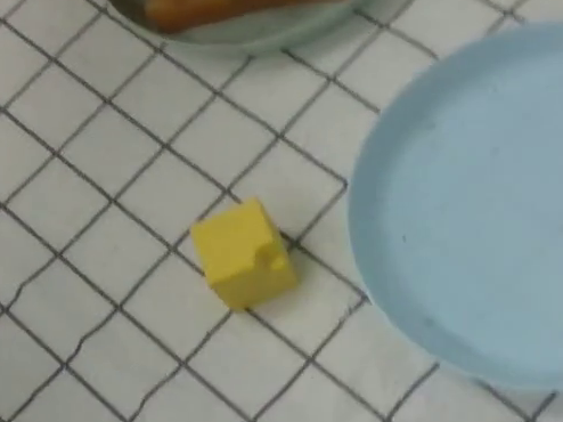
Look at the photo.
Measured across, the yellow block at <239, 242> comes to 4 centimetres.
